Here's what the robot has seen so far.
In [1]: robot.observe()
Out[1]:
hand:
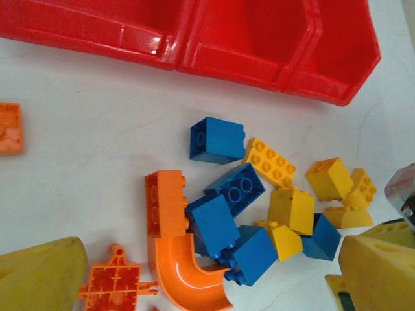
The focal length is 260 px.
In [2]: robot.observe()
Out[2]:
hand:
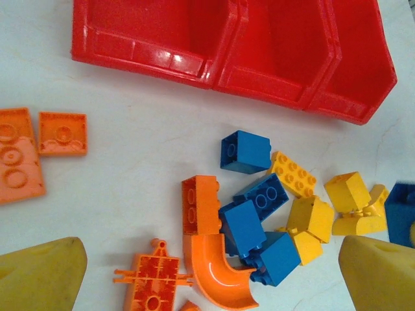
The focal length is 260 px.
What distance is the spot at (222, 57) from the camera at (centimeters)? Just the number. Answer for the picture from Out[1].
22.1
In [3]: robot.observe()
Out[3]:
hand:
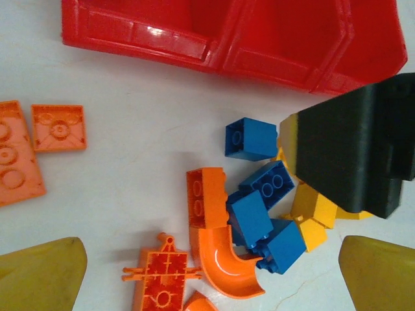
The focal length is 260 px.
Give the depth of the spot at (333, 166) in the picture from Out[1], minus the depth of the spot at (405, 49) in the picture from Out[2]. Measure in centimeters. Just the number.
-27.0
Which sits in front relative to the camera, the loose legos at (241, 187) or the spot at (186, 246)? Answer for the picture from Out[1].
spot at (186, 246)
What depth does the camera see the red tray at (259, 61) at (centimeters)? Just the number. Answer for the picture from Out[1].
23.9
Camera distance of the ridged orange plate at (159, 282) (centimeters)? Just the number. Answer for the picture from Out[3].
18.2
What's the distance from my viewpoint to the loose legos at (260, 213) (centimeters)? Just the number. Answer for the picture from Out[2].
24.7
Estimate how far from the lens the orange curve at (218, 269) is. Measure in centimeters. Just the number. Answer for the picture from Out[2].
21.6
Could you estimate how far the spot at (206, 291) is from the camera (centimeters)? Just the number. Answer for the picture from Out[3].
21.8
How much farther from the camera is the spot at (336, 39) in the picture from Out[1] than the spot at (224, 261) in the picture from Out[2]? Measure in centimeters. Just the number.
11.6
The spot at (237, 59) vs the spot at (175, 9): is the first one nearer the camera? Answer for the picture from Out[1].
No
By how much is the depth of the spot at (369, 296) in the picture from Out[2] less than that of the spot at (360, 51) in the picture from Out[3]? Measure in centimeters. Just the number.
26.6
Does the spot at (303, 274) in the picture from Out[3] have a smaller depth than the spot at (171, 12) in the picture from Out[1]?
No
